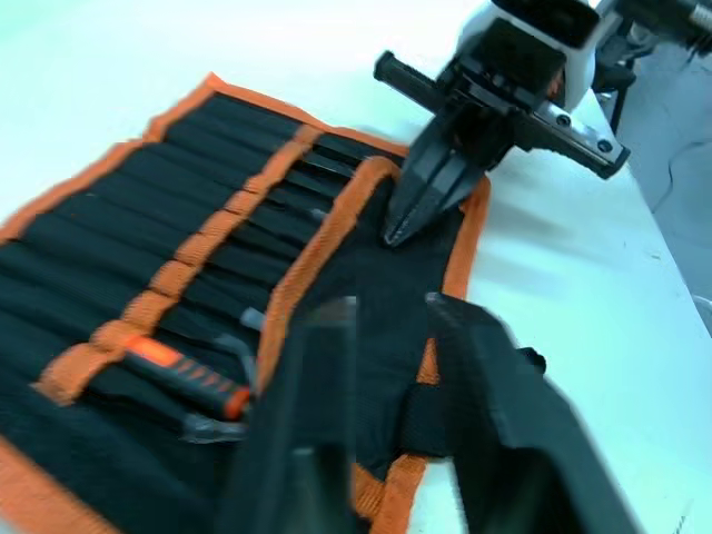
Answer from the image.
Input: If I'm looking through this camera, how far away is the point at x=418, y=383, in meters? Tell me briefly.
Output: The distance between the lens and the point at x=418, y=383 is 0.145 meters.
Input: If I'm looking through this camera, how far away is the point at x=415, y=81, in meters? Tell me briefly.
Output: The distance between the lens and the point at x=415, y=81 is 0.208 meters.
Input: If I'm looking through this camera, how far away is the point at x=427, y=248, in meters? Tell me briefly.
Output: The distance between the lens and the point at x=427, y=248 is 0.189 meters.
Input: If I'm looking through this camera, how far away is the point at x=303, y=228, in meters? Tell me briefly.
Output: The distance between the lens and the point at x=303, y=228 is 0.181 meters.
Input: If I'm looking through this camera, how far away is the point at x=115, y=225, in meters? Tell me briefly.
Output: The distance between the lens and the point at x=115, y=225 is 0.162 meters.
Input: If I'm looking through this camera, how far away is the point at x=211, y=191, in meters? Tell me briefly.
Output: The distance between the lens and the point at x=211, y=191 is 0.185 meters.
